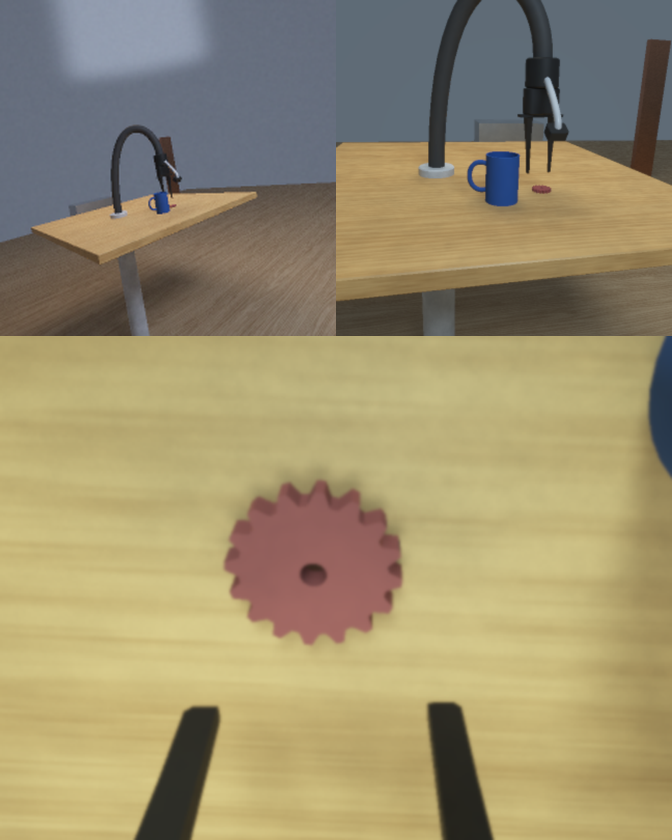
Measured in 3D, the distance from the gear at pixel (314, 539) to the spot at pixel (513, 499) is 5 cm.
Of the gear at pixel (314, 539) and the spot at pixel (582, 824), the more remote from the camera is the spot at pixel (582, 824).
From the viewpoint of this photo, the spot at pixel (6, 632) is 17 cm away.
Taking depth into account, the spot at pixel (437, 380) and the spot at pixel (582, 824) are 16 cm apart.
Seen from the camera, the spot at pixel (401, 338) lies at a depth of 12 cm.
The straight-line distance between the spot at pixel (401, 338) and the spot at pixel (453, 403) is 2 cm.
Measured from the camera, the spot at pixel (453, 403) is 13 cm away.
